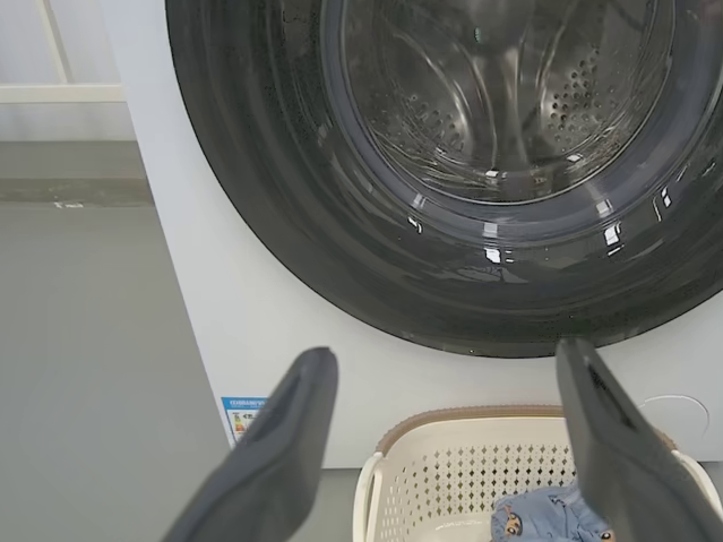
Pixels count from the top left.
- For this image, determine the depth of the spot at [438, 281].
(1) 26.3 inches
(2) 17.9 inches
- 2
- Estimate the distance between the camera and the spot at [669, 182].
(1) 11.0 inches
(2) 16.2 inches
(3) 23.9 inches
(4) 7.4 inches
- 2
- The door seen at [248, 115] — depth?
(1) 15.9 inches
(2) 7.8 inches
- 1
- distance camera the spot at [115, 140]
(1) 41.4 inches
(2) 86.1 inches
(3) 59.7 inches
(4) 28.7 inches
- 3
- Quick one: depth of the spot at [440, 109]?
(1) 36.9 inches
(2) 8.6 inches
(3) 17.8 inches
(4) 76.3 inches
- 3
